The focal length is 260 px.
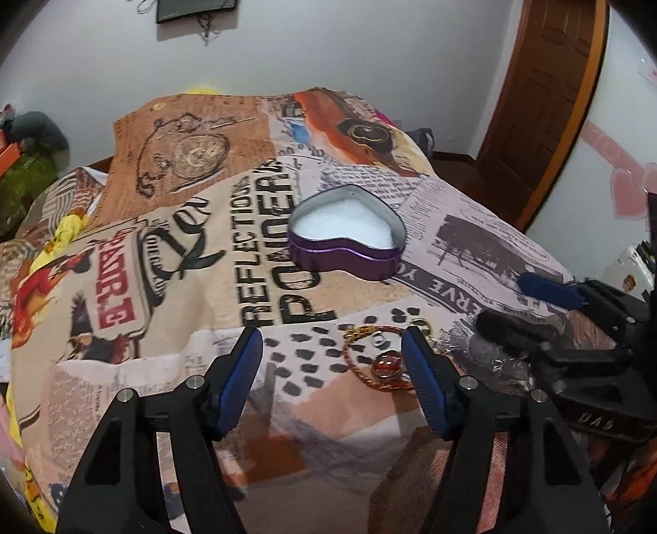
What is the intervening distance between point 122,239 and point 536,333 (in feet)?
1.161

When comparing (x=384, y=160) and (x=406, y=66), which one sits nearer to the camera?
(x=384, y=160)

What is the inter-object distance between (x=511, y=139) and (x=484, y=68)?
58.2cm

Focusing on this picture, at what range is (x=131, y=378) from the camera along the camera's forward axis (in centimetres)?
12.9

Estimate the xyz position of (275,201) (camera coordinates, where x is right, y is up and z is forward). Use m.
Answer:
(-0.056, 0.069, 0.264)

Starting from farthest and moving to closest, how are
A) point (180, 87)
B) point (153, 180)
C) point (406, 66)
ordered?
1. point (406, 66)
2. point (180, 87)
3. point (153, 180)

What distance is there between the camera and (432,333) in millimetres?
176

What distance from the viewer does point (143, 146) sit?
40.4cm

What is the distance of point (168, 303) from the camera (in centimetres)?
17.8

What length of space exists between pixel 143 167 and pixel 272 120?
11.96 inches

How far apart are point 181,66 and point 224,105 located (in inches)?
29.21

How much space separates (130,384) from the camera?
12.5 cm

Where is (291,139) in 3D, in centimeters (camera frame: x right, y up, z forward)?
(-7.8, 26.5, 49.1)

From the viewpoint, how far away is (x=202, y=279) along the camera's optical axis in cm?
18.4

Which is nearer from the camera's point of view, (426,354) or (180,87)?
(426,354)

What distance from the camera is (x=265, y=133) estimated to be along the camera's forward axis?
46.6 cm

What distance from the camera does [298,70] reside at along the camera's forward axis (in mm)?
1068

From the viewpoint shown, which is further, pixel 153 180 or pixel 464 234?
pixel 153 180

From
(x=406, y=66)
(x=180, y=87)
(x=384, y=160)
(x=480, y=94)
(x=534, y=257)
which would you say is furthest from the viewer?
(x=480, y=94)

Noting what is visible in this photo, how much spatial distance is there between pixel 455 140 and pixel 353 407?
2177 millimetres

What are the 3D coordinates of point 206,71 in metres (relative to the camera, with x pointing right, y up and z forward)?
(-0.612, 0.967, 0.908)

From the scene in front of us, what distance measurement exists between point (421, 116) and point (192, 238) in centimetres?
177.6

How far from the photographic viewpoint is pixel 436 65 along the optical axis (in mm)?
1178
